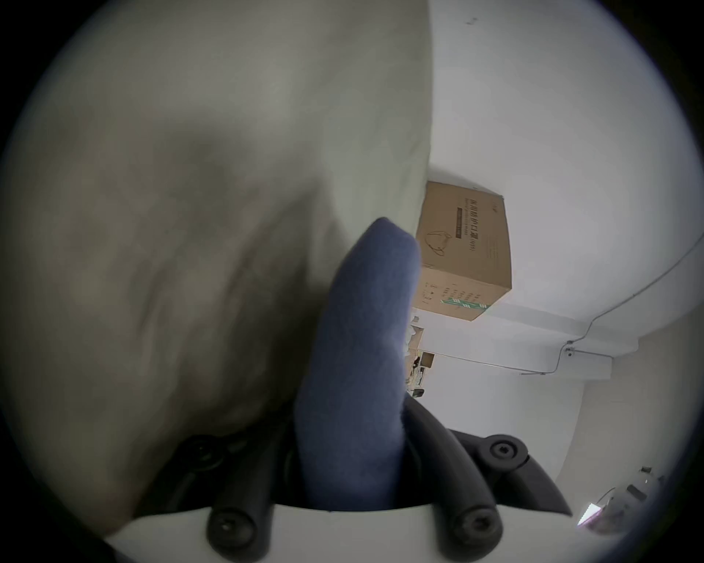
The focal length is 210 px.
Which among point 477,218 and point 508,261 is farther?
point 477,218

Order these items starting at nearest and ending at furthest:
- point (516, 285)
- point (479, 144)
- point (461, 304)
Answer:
point (479, 144) → point (461, 304) → point (516, 285)

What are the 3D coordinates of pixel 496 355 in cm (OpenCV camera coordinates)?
(201.6, 102.5, 235.7)

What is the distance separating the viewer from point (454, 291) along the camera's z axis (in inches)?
37.43

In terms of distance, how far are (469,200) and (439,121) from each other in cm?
46.3

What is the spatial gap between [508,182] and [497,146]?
0.785ft

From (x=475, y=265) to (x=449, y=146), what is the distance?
61.8cm

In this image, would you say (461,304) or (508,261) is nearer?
(508,261)

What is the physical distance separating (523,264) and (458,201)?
0.92 metres

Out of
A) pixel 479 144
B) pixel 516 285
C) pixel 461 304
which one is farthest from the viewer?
pixel 516 285

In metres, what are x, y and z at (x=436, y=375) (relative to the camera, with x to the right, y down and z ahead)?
(1.150, 1.279, 2.545)

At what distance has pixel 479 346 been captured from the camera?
2.47 m

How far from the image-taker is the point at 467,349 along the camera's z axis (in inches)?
99.01

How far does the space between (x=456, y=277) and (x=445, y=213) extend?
0.36 metres

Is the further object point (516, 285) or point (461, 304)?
point (516, 285)

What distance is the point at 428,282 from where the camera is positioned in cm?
96.7

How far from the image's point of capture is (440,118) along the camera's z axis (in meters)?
0.72

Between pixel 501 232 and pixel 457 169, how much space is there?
41.8 centimetres

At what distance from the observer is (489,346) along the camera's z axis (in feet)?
7.93

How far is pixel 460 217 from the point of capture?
0.95 metres

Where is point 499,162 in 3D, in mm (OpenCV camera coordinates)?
(765, -624, 788)

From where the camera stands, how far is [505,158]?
748 mm

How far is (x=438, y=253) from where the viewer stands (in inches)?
35.02
